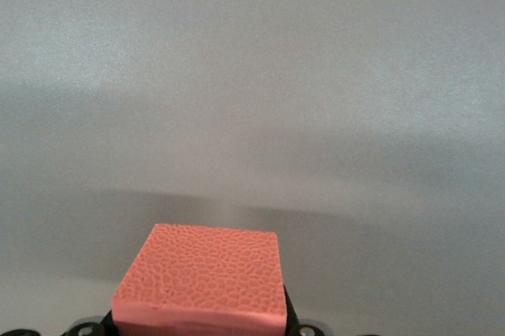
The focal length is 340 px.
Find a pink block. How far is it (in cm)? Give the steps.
Pixel: (200, 304)
Opposite edges: (112, 305), (285, 305)
Apparent size = 285 - 112 = 173 px
True size ≈ 5.9 cm
Distance from the camera = focal length × true size / apparent size = 340 × 5.9 / 173 = 11.6 cm
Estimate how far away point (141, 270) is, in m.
0.13
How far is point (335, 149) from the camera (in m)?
0.23
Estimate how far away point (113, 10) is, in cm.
22.2
